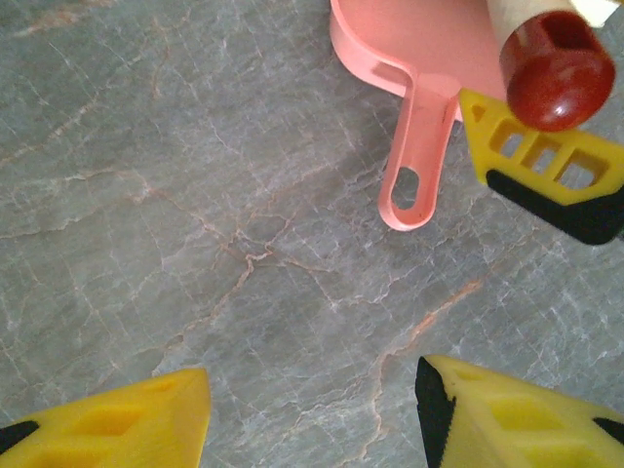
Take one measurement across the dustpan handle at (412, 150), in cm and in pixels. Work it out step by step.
Real size ≈ 2.5 cm
Opposite edges: (392, 146), (442, 158)
Size in the image = √((442 − 392)² + (158 − 146)²) = 51 px
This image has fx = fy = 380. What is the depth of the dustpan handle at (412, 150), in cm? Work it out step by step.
Depth = focal length × real size / size in the image = 380 × 2.5 / 51 = 18.6 cm
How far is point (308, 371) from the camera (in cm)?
21.4
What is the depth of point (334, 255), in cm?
21.7
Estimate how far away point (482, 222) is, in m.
0.230
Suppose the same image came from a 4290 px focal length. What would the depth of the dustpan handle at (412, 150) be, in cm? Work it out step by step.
Depth = focal length × real size / size in the image = 4290 × 2.5 / 51 = 210.3 cm
